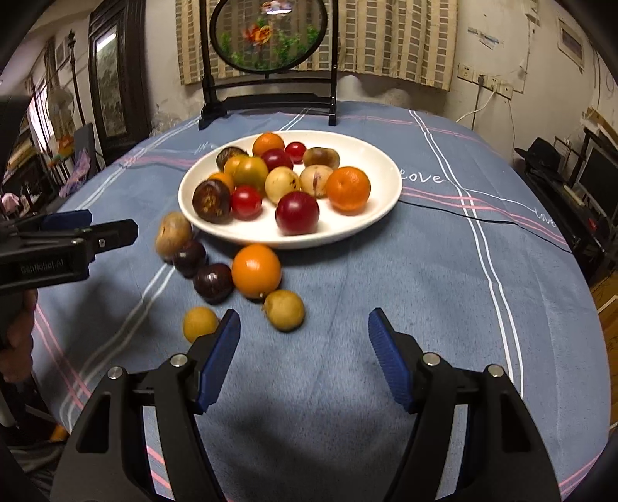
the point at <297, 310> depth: 6 inches.
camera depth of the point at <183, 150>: 16 inches.
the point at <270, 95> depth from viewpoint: 20 inches.
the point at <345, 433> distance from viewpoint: 4 inches.
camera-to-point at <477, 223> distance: 9 inches.
